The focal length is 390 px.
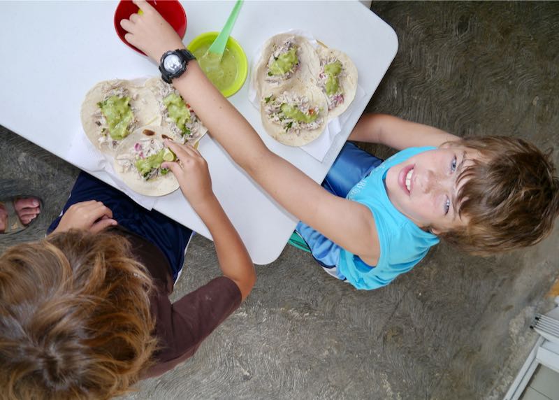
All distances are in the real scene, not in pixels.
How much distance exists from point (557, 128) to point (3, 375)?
270 cm

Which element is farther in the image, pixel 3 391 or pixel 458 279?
pixel 458 279

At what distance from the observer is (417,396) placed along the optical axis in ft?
7.09

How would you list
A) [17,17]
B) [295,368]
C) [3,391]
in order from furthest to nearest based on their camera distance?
1. [295,368]
2. [17,17]
3. [3,391]

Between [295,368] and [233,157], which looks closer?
[233,157]

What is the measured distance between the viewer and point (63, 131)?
1.06 m

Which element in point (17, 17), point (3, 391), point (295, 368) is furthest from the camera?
point (295, 368)

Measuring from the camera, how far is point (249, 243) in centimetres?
119

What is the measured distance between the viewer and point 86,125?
105 centimetres

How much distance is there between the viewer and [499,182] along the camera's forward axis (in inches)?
40.4

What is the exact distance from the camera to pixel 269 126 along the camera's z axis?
1156 millimetres

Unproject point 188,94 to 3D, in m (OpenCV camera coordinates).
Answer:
(-0.25, -0.29, 1.06)

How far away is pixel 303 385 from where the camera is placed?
2.02 metres

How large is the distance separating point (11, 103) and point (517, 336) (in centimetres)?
265

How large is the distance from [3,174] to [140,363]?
133 centimetres

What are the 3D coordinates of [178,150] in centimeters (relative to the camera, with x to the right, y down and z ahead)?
(-28, -14, 107)

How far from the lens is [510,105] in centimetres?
217

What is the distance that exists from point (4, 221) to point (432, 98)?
2124 mm

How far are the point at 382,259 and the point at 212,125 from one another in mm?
630

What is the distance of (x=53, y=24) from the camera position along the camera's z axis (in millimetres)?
1021

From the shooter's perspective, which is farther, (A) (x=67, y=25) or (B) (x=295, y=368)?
(B) (x=295, y=368)

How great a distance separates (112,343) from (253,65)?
0.82 m

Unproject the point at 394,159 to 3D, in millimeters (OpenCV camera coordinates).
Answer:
(387, -135, 1314)
